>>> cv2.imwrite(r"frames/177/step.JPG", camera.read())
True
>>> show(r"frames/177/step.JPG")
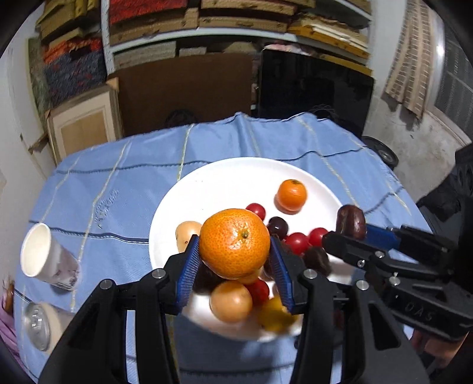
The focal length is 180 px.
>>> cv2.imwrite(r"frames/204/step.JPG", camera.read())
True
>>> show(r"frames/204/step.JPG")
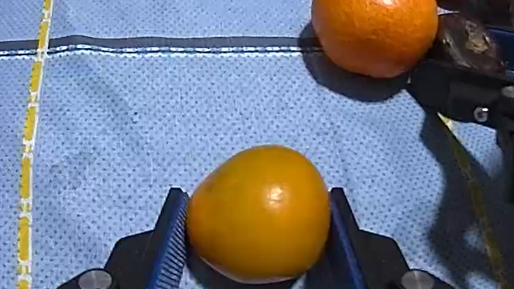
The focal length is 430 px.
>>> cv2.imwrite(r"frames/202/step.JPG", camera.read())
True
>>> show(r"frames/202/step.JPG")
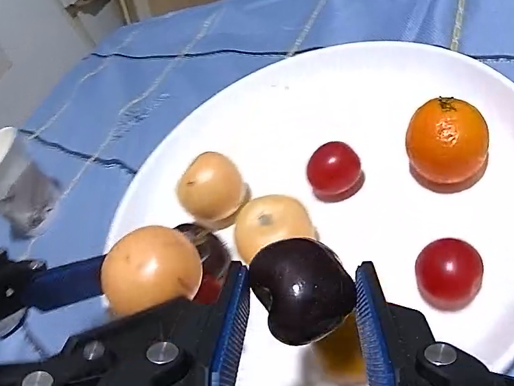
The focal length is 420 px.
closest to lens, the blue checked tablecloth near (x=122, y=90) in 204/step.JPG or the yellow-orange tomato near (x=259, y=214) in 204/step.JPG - the yellow-orange tomato
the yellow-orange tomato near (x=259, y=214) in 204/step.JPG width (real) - 3.6 cm
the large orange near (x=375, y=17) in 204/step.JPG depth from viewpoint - 13.7 cm
